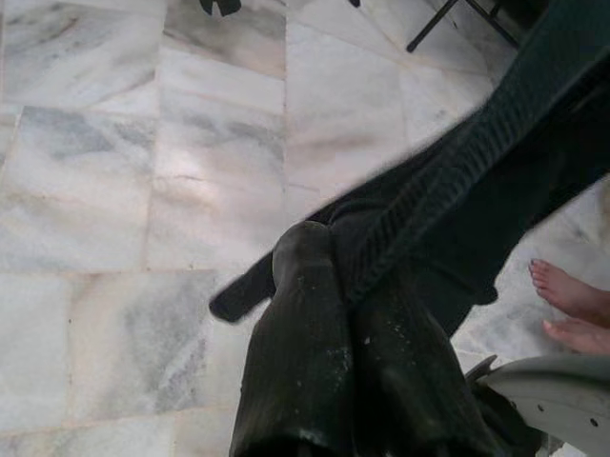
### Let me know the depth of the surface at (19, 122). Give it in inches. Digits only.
30.0

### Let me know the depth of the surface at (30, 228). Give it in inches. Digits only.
27.2

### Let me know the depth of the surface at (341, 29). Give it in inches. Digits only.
42.6

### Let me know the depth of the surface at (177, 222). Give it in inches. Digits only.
29.9

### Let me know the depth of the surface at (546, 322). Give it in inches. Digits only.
32.4

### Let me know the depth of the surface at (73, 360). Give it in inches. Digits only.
25.0

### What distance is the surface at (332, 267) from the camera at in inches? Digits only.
2.8

